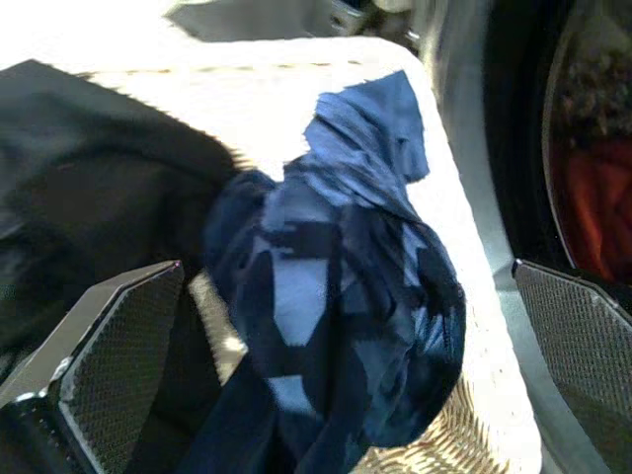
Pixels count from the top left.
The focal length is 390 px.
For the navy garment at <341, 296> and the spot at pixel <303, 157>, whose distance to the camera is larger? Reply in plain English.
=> Of the navy garment at <341, 296> and the spot at pixel <303, 157>, the more remote from the camera is the spot at pixel <303, 157>.
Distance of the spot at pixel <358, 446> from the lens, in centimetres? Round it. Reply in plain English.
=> The spot at pixel <358, 446> sits 22 cm from the camera.
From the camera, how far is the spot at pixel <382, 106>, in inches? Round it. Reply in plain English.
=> The depth of the spot at pixel <382, 106> is 10 in.
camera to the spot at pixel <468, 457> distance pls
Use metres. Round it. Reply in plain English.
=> From the viewpoint of this photo, the spot at pixel <468, 457> is 0.25 m away.
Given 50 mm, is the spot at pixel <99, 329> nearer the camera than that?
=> no
